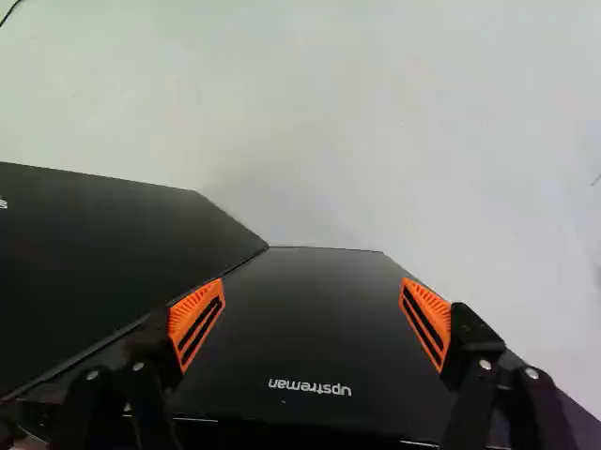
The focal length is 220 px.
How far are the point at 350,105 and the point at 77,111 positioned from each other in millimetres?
1207

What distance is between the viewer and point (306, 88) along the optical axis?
2.834ft

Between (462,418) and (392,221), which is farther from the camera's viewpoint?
(392,221)

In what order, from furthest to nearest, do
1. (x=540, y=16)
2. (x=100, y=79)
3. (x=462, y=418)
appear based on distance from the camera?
1. (x=100, y=79)
2. (x=540, y=16)
3. (x=462, y=418)

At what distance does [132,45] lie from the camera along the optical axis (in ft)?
3.02

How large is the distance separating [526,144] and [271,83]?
38.32 inches

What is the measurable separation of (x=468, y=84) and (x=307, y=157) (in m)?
0.64

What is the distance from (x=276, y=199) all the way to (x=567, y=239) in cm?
111.4

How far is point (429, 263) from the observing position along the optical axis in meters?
0.88

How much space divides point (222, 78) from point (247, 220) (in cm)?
58.1

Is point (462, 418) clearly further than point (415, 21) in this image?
No

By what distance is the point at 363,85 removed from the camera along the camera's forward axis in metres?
0.84

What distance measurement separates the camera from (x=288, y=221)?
91.7cm

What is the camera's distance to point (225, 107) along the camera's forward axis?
0.90 metres

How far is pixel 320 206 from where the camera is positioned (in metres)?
0.90

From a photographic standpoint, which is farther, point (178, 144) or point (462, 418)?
point (178, 144)

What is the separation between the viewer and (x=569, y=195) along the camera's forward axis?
31.35 inches

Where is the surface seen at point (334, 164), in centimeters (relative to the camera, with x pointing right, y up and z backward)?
(9.5, 27.4, -87.8)

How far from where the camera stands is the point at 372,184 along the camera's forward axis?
2.857ft

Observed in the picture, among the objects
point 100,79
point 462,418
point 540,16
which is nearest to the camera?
point 462,418

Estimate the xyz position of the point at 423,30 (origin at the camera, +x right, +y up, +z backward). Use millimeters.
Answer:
(414, 747, -803)

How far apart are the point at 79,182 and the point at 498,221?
4.115ft

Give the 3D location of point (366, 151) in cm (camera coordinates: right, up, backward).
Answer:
(21.6, 31.9, -86.1)
